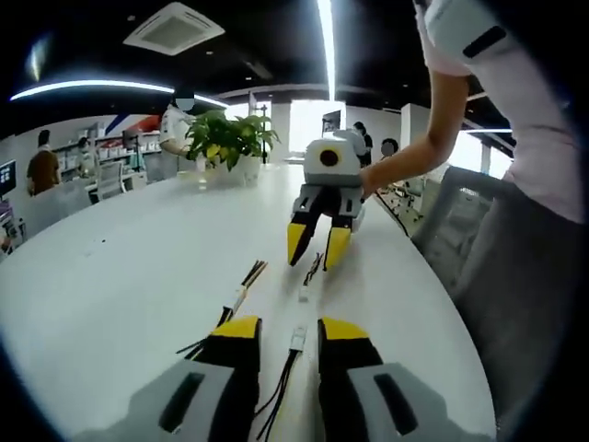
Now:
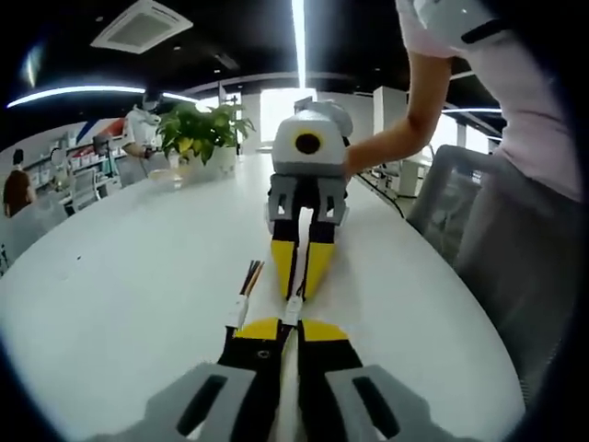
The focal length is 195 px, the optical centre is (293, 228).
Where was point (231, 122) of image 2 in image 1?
[257, 133]
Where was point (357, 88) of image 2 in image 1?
[386, 104]
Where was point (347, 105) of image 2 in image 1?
[375, 121]
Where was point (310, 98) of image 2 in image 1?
[339, 112]
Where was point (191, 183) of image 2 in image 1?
[216, 187]
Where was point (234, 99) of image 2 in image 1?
[264, 108]
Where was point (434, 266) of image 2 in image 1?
[426, 284]
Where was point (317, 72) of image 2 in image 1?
[347, 86]
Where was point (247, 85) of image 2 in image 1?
[277, 94]
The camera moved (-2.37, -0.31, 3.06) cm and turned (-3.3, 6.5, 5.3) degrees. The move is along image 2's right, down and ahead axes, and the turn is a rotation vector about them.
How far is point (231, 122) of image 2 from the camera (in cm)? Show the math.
Same point in image 1: (257, 133)
Lens distortion: too large to triangulate
Estimated depth ~ 61.2 cm
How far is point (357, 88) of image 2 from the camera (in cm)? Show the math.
Same point in image 1: (386, 104)
Lens distortion: too large to triangulate
Estimated depth ~ 402.9 cm
